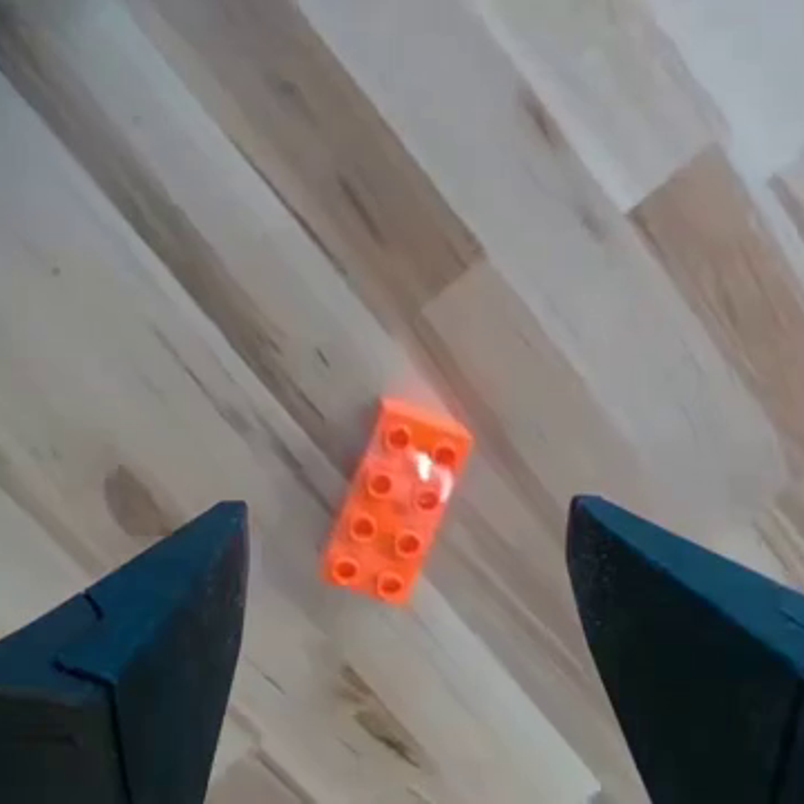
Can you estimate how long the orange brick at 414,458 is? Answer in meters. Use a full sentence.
Based on the photo, the length of the orange brick at 414,458 is estimated at 0.07 m.
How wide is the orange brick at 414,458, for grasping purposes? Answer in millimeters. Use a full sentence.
The orange brick at 414,458 has a width of 32 mm.
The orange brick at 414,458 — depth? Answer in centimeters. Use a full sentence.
From where the picture was taken, the orange brick at 414,458 is about 24 cm away.
